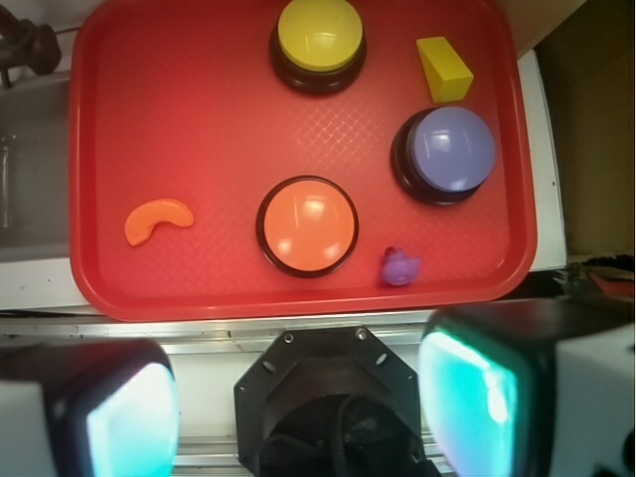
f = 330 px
If you measured straight from the red tray near (200, 89) to the orange button near (307, 227) with a ruler, what would you get?
Options: 10.3 centimetres | 6.4 centimetres | 26.3 centimetres | 16.4 centimetres
-> 16.4 centimetres
How about the yellow wedge, does it exceed 5 centimetres across?
Options: Yes | No
-> No
Before I do anything, I need to know how wide the small purple toy is.
Options: 3.0 centimetres | 1.8 centimetres
-> 3.0 centimetres
How wide should I open the fingers to get around the orange button near (307, 227)?
Options: 15.5 centimetres | 8.2 centimetres | 29.3 centimetres
-> 8.2 centimetres
